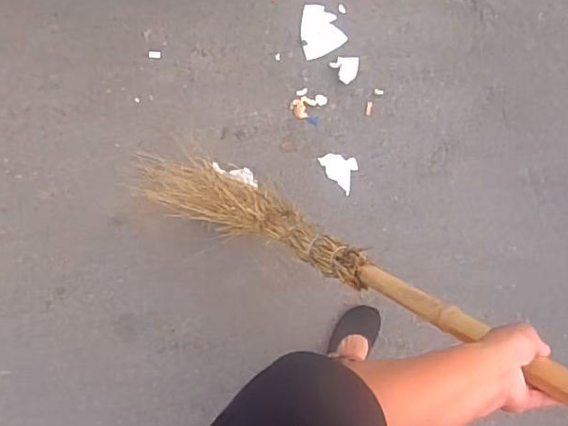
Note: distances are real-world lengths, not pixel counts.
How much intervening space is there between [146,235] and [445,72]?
830 mm

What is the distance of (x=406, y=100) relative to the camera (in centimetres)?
128.5

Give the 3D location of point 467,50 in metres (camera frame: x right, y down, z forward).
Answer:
(0.467, -0.409, 1.305)

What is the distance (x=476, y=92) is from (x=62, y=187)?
1034mm

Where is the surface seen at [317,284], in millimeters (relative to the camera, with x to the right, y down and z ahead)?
(78, 165, 1204)

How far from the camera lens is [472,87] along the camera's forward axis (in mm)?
1296

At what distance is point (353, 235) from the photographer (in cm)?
124.2

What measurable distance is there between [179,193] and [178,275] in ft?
0.69

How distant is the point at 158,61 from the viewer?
4.229ft

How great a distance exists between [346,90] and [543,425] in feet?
3.02

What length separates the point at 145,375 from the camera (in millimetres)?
1215

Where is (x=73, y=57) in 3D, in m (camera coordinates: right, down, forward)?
(-0.507, -0.376, 1.290)

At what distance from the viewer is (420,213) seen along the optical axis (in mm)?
1267

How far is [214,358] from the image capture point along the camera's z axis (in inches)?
47.97

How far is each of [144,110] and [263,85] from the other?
292 mm

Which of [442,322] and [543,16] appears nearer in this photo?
[442,322]

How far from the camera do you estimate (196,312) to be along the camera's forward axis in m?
1.23

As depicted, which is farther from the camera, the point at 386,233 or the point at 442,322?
the point at 386,233

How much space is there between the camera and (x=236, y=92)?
4.230 ft

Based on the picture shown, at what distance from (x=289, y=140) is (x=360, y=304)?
43.2 cm

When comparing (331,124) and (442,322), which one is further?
(331,124)
